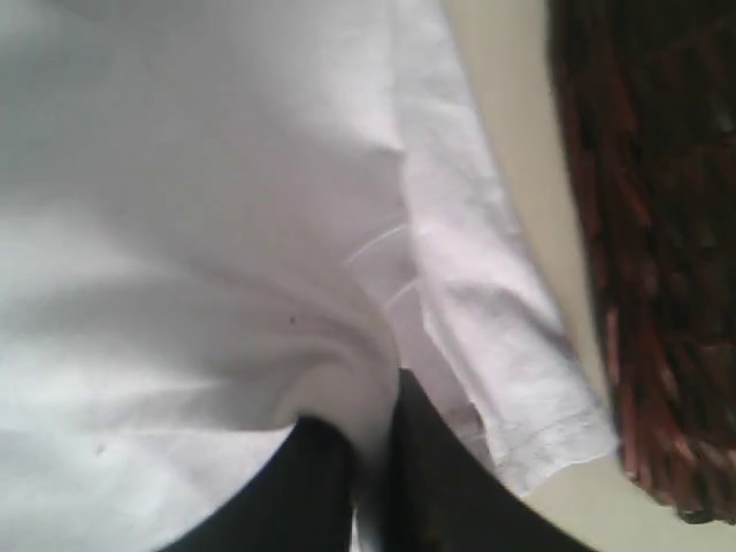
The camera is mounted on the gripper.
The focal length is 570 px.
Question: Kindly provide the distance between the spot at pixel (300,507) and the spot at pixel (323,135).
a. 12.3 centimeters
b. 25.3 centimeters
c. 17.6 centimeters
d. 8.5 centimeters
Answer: c

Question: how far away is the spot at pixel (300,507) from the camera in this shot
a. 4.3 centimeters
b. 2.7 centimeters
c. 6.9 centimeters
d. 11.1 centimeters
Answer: c

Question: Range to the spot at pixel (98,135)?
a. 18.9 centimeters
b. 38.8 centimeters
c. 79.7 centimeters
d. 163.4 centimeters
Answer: a

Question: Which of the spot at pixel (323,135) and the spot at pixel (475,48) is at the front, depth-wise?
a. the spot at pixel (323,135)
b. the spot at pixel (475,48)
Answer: a

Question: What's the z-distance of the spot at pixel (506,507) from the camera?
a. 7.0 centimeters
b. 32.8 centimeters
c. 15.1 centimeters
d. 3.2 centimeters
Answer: a

